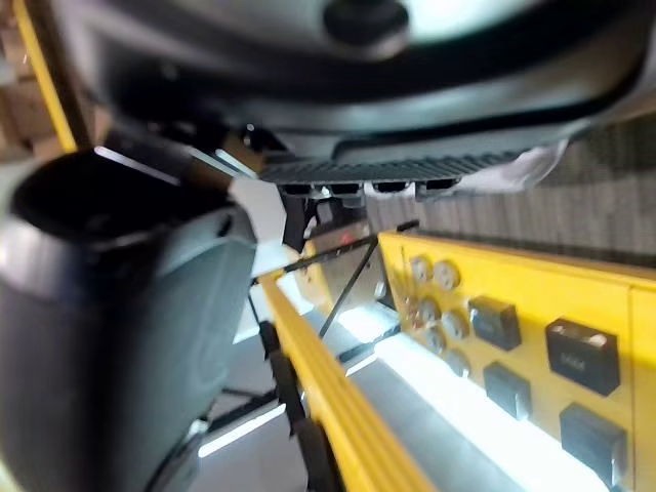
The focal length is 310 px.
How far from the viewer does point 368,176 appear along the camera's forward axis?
77 mm

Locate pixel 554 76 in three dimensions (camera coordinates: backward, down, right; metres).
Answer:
(-0.044, -0.025, 0.031)

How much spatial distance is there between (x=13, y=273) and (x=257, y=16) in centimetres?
4.9

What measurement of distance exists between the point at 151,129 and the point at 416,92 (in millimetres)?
43

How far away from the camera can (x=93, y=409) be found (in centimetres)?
5.3

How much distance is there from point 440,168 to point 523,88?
23mm

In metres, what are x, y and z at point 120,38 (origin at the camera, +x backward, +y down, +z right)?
(-0.043, -0.031, -0.031)

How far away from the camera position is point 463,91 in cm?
4.5

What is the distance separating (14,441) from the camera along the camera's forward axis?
0.170ft

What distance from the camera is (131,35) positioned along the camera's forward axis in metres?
0.043

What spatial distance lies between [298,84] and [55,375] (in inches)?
2.33

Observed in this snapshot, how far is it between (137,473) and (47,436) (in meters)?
0.020

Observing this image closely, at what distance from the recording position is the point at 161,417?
0.215 feet

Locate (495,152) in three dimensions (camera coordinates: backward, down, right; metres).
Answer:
(-0.056, -0.018, 0.029)

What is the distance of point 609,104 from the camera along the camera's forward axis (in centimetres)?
4.5

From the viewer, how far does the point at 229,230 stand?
0.065m

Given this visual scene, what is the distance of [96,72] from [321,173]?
1.84 inches

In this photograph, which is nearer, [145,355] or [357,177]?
[145,355]

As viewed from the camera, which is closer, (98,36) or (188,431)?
(98,36)

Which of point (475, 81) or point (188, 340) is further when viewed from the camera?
point (188, 340)

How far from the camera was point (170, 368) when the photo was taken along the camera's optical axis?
0.063 m
